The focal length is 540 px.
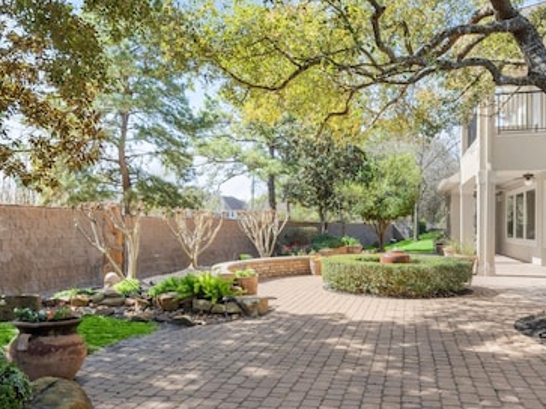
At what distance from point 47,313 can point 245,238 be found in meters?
18.2

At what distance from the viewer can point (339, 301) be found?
37.1 ft

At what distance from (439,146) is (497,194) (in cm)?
2550

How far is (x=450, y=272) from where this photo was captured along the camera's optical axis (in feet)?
38.1

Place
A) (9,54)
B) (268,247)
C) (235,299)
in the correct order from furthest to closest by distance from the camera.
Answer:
1. (268,247)
2. (235,299)
3. (9,54)

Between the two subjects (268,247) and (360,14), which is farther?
(268,247)

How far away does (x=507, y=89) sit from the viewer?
15.3 m

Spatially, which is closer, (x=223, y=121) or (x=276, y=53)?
(x=276, y=53)

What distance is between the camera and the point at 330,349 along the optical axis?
23.1ft

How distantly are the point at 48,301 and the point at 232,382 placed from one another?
6.11 m

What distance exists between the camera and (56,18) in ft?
22.8

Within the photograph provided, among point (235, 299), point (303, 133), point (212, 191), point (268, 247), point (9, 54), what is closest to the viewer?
point (9, 54)

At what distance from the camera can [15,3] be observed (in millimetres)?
6792

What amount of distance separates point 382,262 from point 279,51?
524cm

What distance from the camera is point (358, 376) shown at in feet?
19.0

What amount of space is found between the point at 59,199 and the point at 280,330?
14.5m

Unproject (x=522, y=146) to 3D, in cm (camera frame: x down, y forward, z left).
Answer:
(-153, 1425, -664)

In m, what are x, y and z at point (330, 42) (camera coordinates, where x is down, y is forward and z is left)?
(-2.84, 9.71, -1.02)

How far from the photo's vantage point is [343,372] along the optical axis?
5955mm

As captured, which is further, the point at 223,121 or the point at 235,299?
the point at 223,121

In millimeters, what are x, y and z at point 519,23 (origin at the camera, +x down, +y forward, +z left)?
(-2810, 8459, -3844)

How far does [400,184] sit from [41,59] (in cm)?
1740

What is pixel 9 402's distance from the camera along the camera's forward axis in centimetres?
382
